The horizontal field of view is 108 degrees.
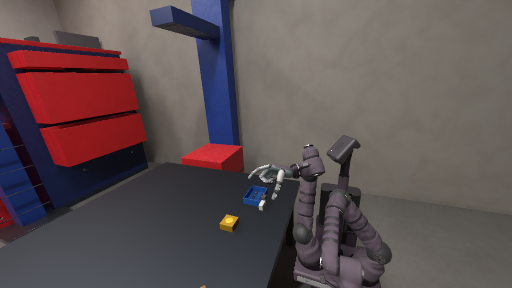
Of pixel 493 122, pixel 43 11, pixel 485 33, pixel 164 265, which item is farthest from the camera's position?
pixel 43 11

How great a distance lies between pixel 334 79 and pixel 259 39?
135.2 cm

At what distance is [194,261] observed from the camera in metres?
1.21

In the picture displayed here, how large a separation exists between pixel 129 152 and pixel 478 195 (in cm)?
615.5

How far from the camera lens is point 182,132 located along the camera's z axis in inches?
167.96

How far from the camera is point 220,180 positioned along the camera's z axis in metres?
2.18

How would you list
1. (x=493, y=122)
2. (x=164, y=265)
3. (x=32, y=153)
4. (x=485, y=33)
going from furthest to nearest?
(x=32, y=153) → (x=493, y=122) → (x=485, y=33) → (x=164, y=265)

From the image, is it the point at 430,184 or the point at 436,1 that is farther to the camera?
the point at 430,184

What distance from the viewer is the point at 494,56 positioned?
217.5 centimetres

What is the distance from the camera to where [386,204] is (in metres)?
2.93

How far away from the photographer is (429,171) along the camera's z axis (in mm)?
2774

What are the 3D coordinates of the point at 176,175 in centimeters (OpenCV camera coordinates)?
(-99.6, 39.4, 235.2)

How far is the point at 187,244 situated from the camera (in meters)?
1.34

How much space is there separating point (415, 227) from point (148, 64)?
5418 mm

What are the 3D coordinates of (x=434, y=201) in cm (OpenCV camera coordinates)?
(273.4, 88.1, 287.6)

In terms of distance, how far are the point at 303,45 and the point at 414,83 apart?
159.3 centimetres

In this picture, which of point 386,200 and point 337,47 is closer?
point 337,47

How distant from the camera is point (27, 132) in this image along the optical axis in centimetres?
272.7

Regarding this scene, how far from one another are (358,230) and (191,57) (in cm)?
378.8

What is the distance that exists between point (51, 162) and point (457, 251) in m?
5.67

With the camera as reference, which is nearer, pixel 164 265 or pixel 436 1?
pixel 164 265

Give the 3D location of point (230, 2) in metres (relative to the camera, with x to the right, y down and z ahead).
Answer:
(-0.410, -2.274, 3.018)

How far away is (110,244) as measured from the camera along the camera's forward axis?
4.499 feet
